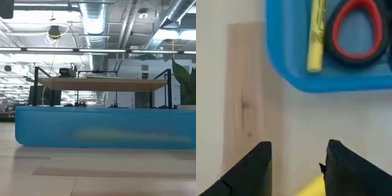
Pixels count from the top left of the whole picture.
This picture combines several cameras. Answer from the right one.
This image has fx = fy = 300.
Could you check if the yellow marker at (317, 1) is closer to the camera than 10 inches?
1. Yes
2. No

1

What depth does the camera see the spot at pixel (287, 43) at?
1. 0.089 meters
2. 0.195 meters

2

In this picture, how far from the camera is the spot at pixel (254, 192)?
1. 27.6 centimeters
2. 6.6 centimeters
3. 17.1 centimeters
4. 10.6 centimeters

2

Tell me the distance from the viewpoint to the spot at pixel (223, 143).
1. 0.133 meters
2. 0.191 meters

2

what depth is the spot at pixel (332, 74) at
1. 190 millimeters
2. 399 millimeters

1

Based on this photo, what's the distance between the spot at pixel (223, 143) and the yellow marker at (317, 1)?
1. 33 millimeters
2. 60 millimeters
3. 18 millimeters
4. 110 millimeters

4

